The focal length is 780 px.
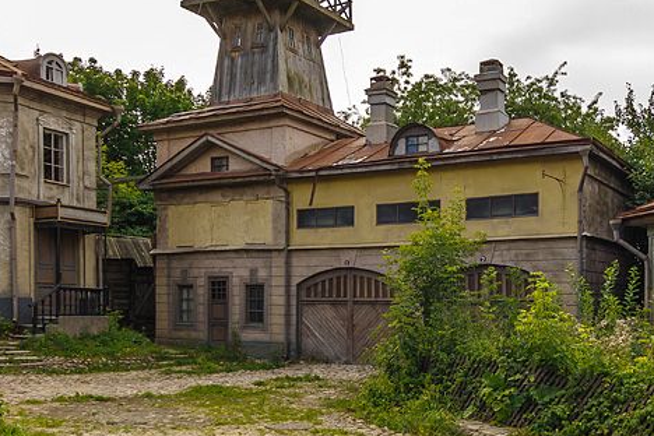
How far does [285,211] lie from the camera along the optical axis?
23529mm

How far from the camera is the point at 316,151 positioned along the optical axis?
24953 mm

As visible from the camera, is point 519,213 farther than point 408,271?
Yes

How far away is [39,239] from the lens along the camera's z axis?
81.8 ft

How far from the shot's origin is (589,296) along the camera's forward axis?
12121 millimetres

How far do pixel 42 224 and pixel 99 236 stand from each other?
307 centimetres

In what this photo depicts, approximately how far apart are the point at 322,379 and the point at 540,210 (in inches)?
265

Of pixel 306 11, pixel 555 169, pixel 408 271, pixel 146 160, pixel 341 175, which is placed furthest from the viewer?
pixel 146 160

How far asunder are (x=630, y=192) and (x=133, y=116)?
24665 mm

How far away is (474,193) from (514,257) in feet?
6.77

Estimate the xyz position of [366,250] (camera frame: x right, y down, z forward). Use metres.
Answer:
(1.15, 0.91, 22.14)

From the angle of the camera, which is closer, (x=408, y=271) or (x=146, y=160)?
(x=408, y=271)

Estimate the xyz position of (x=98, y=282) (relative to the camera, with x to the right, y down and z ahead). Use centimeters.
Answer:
(-738, 210, 2692)

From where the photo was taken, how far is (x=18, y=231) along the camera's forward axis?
23.6 m

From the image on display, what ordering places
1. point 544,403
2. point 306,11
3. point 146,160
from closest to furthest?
point 544,403 < point 306,11 < point 146,160

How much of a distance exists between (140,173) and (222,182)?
1552 centimetres

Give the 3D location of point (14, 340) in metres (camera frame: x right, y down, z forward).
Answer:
(-8.06, 3.17, 21.82)

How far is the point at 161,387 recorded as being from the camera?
55.1 feet

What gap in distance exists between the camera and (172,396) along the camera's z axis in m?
15.3

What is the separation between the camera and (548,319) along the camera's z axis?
10.9 meters

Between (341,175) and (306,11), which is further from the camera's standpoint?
(306,11)

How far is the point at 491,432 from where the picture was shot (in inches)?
397

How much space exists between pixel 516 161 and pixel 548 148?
3.28ft
